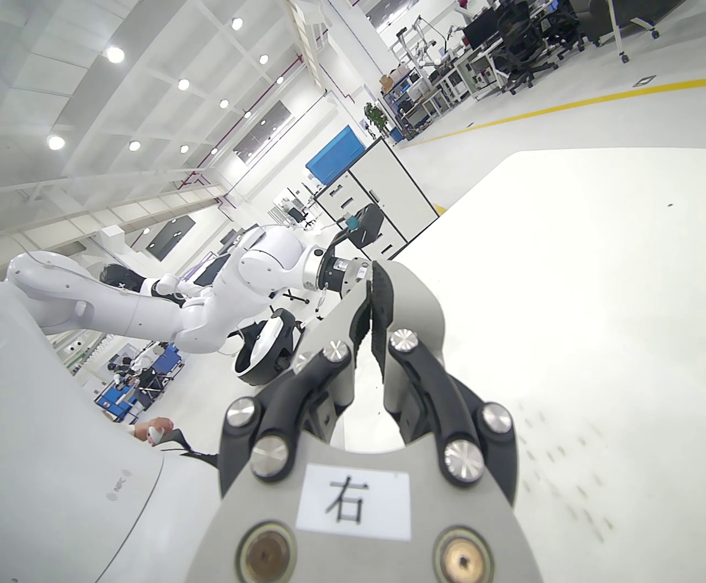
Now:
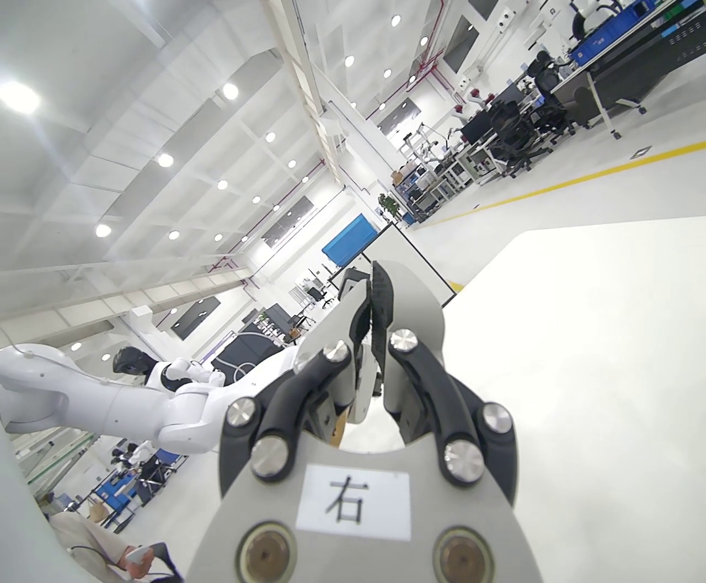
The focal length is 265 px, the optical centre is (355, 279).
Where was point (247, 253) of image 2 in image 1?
[219, 168]
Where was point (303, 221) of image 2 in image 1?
[279, 132]
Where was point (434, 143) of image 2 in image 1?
[432, 44]
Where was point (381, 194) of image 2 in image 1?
[368, 103]
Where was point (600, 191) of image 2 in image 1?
[596, 118]
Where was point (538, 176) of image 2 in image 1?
[539, 95]
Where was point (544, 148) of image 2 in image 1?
[550, 62]
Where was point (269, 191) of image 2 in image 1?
[238, 94]
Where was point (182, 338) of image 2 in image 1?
[159, 258]
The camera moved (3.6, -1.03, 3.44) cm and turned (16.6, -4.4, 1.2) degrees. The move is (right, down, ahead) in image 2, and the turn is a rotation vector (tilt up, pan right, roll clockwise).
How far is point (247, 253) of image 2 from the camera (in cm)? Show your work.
Match in image 1: (219, 168)
Lens distortion: small
Without the rotation = (219, 168) rotated by (-16.6, 4.4, -1.2) degrees = (251, 255)
Shift in x = 251 - 247 = 4 px, too small to triangulate
Depth: about 633.4 cm
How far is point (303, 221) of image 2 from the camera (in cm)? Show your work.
Match in image 1: (279, 132)
Lens distortion: small
Without the rotation = (279, 132) rotated by (-16.6, 4.4, -1.2) degrees = (305, 223)
Shift in x = 305 - 303 = 2 px, too small to triangulate
Depth: about 623.1 cm
